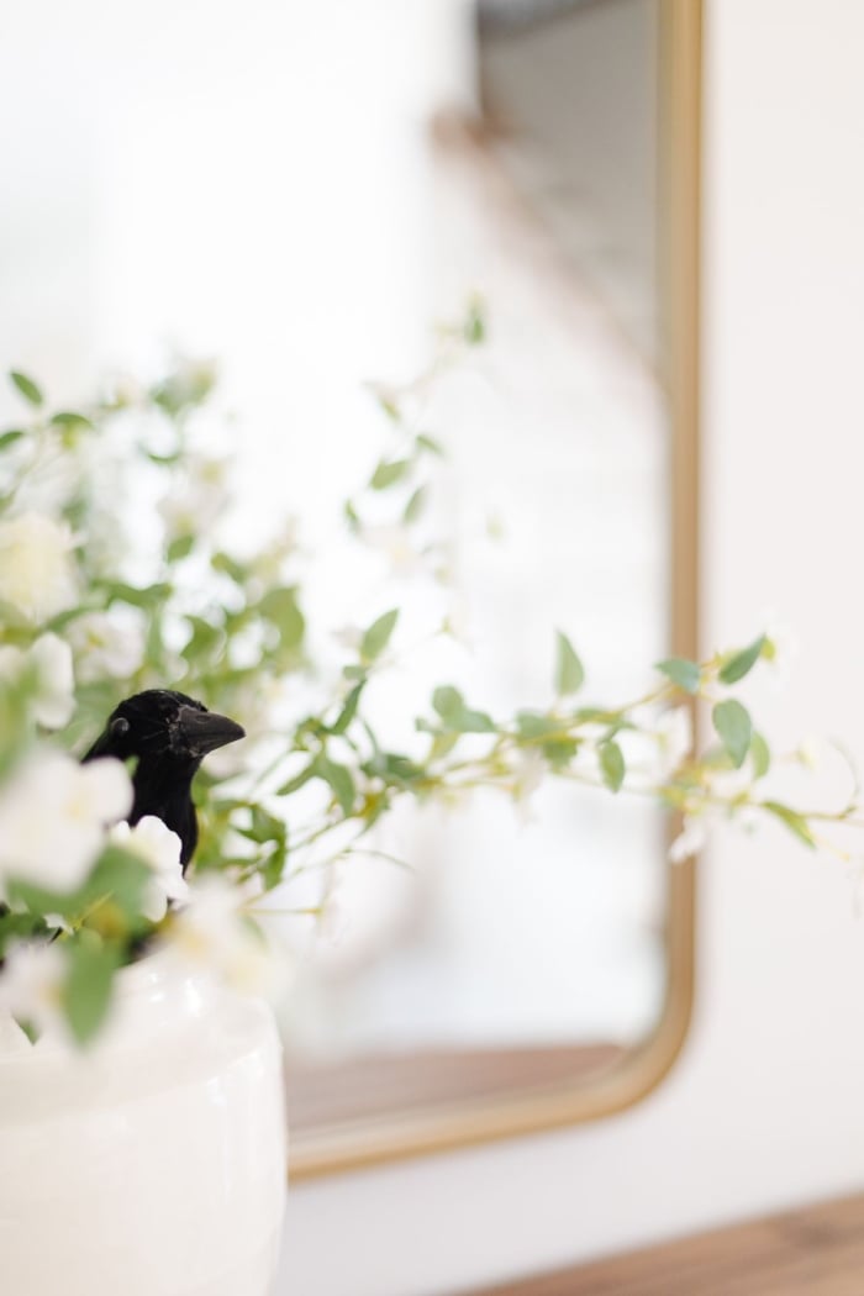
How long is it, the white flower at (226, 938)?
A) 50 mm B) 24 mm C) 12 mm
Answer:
A
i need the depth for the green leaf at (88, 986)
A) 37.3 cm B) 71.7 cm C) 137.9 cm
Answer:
B
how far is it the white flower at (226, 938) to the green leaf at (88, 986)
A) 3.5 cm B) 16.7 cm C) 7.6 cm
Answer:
C
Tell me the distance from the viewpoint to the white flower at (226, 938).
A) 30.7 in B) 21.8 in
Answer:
A
